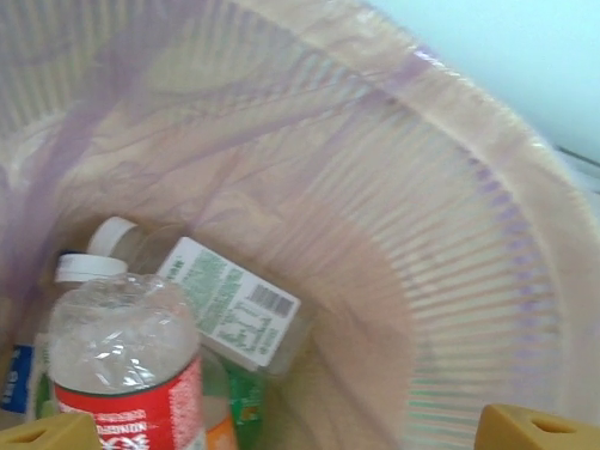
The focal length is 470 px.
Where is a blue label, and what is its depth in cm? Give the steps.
Position in the image: (14, 389)
Edge pixels: (11, 410), (24, 345)
Span in the image = √((24 − 11)² + (410 − 345)²) = 66 px
True span ≈ 4.3 cm
Depth = focal length × true span / span in the image = 470 × 4.3 / 66 = 30.6 cm
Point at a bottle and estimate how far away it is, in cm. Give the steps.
Position in the image: (253, 323)
Edge pixels: (97, 229), (300, 351)
Span in the image = √((300 − 97)² + (351 − 229)²) = 237 px
True span ≈ 15.4 cm
Depth = focal length × true span / span in the image = 470 × 15.4 / 237 = 30.5 cm
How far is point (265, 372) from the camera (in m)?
0.315
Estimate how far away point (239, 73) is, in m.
0.183
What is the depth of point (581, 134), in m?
0.652
